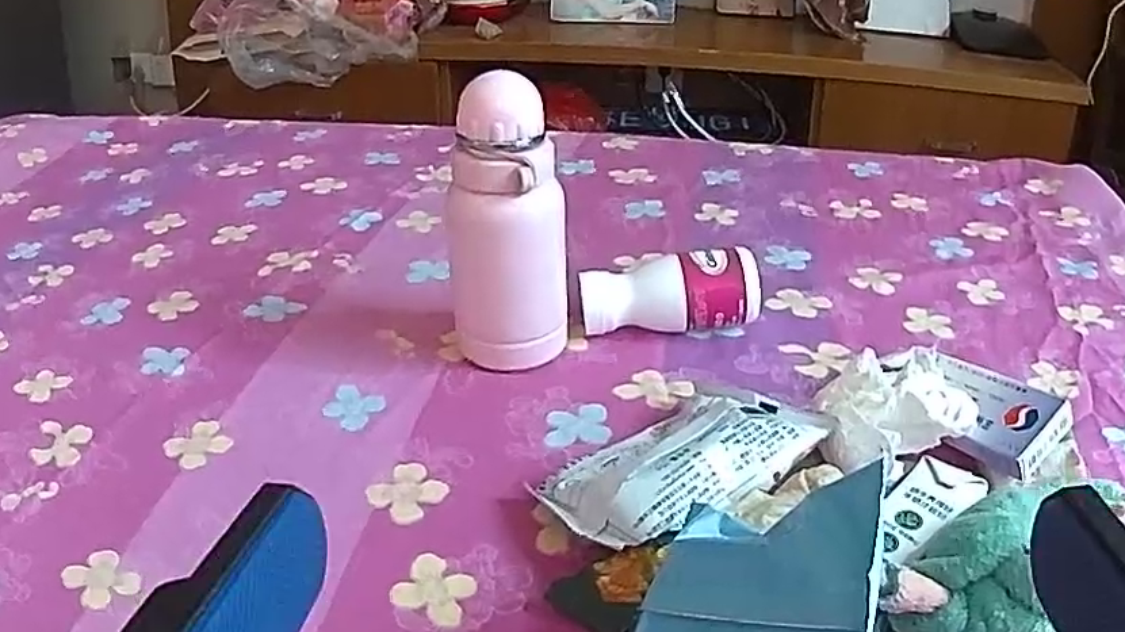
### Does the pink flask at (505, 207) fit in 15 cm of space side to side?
yep

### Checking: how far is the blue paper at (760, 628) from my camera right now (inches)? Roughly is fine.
10

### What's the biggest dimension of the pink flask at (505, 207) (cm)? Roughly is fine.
17

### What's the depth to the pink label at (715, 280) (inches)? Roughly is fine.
20

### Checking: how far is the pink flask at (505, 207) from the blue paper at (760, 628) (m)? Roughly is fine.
0.27

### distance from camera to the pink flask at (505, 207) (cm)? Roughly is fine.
43

